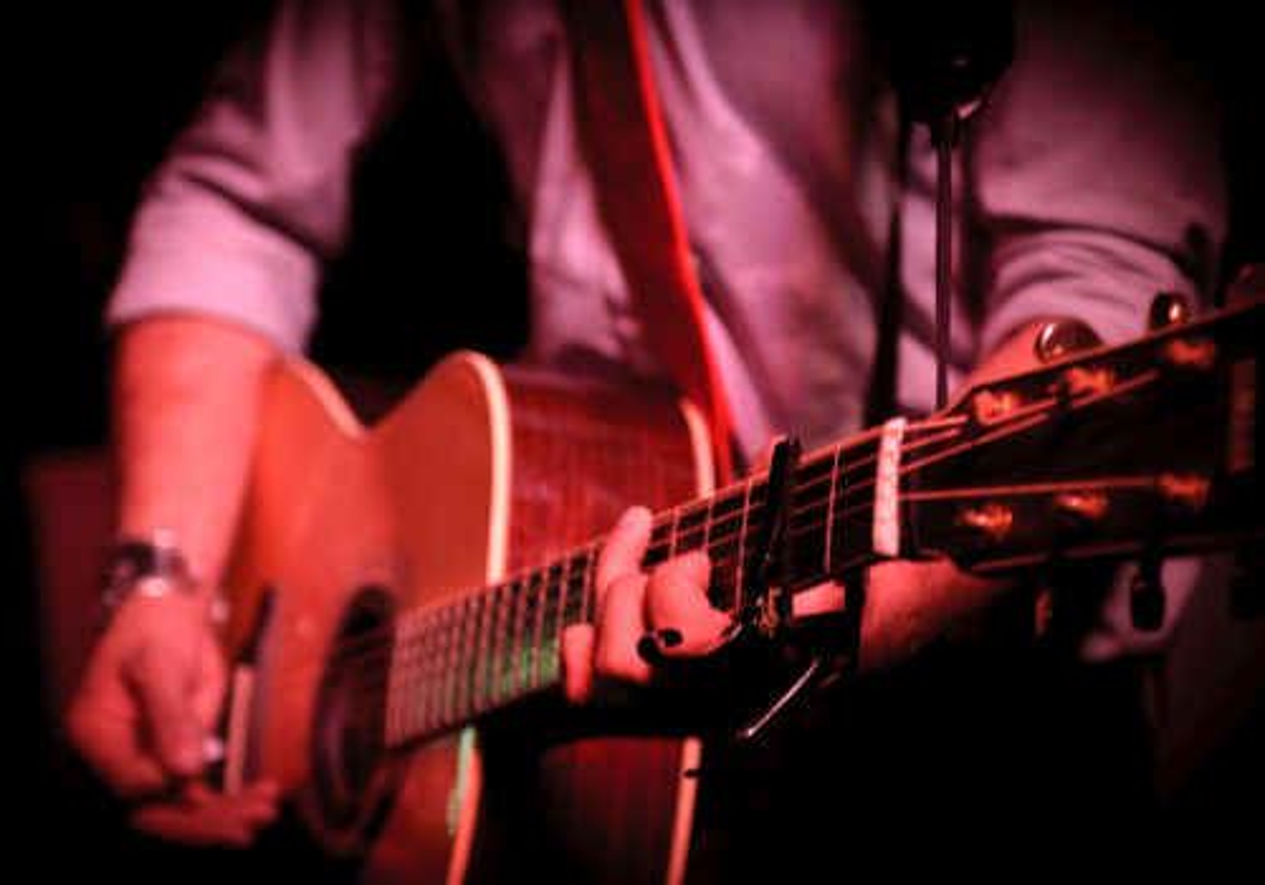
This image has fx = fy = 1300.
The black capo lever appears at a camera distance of 498 mm.
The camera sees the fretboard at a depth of 621 mm.
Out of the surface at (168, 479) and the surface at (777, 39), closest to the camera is the surface at (777, 39).
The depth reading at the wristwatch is 883 mm.
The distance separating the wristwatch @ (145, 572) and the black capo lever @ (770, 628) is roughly 544 mm.
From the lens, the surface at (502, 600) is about 658 mm away.
